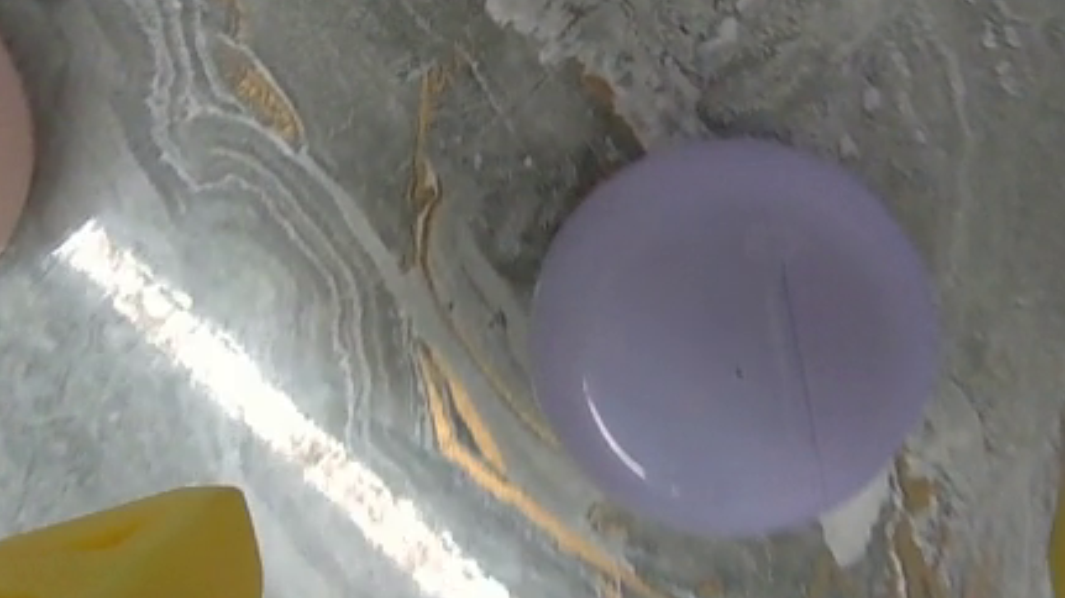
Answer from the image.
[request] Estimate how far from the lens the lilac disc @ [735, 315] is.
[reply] 4.4 inches
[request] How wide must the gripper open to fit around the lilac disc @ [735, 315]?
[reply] 1.9 inches
